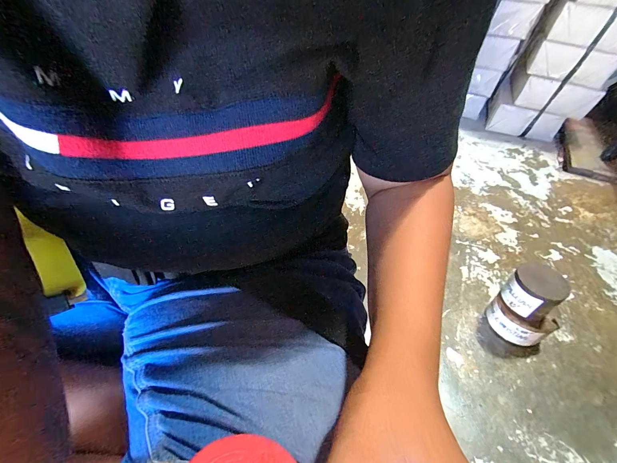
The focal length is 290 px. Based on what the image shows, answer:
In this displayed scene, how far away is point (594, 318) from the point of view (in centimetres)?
45.6

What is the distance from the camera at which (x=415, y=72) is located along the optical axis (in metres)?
0.190

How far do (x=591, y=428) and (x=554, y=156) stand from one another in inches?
28.88

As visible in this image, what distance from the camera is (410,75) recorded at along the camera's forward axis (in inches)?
7.58

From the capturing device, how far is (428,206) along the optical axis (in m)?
0.248

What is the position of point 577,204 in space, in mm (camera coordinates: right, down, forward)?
(602, -60, 652)

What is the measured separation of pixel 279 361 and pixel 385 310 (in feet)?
0.268

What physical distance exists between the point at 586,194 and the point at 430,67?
760 mm

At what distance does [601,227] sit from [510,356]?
0.419 meters

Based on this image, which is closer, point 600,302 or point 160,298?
point 160,298

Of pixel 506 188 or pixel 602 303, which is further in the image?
pixel 506 188

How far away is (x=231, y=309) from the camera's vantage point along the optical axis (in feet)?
0.832

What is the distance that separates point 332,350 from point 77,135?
211mm

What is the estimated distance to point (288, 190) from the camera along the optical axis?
0.234 metres

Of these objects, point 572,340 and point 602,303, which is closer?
point 572,340

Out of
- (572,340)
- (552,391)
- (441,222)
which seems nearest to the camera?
(441,222)

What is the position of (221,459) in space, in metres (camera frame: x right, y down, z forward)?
(-0.041, 0.108, 0.137)

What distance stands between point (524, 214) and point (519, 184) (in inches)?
5.15

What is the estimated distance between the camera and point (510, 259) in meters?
0.536

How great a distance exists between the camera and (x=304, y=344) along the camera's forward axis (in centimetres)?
21.9

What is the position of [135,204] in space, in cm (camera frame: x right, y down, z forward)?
(-10.5, -1.6, 17.7)

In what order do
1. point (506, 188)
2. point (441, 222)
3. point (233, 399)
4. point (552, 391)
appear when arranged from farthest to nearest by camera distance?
point (506, 188) > point (552, 391) > point (441, 222) > point (233, 399)

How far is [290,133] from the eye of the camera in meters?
0.167
